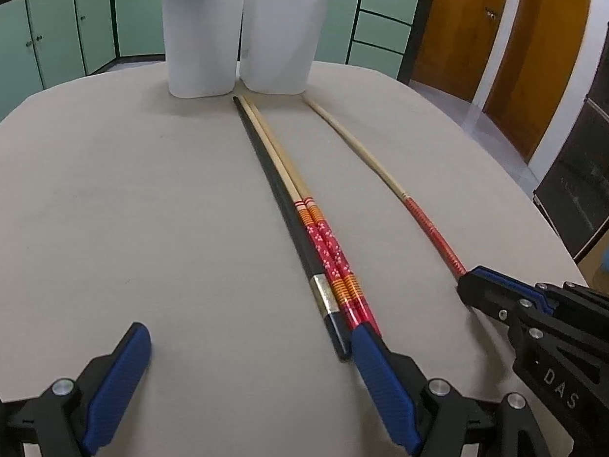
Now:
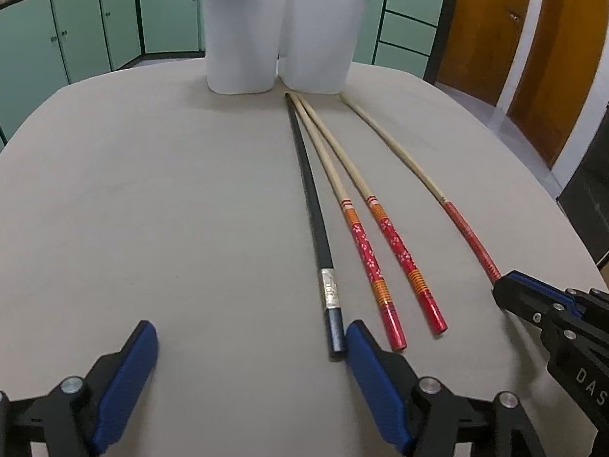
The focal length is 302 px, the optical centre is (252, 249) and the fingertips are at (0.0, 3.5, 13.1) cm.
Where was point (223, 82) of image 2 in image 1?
[183, 85]
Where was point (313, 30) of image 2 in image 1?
[275, 31]
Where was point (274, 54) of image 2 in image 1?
[234, 56]
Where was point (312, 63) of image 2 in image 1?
[274, 64]
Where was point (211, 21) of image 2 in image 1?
[170, 25]
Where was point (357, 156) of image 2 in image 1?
[316, 156]
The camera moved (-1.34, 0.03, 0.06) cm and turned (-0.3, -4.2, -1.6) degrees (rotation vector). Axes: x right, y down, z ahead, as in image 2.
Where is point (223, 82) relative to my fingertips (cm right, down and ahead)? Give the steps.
In image 1: (183, 85)
Lens distortion: too large to triangulate
Estimated depth ≈ 24.8 cm
Right of the camera ≈ -2.6 cm
Down from the camera ≈ -15.5 cm
From the fingertips = (right, down, depth) - fingertips = (-2.6, -15.5, 24.8) - (0.0, 3.5, 13.1) = (-2.6, -19.0, 11.7) cm
Is that point where the fingertips would close? no
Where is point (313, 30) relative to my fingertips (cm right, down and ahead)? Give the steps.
In image 1: (275, 31)
Lens distortion: too large to triangulate
Estimated depth ≈ 21.2 cm
Right of the camera ≈ 5.4 cm
Down from the camera ≈ -19.5 cm
From the fingertips = (right, down, depth) - fingertips = (5.4, -19.5, 21.2) - (0.0, 3.5, 13.1) = (5.4, -23.0, 8.1) cm
Is that point where the fingertips would close? no
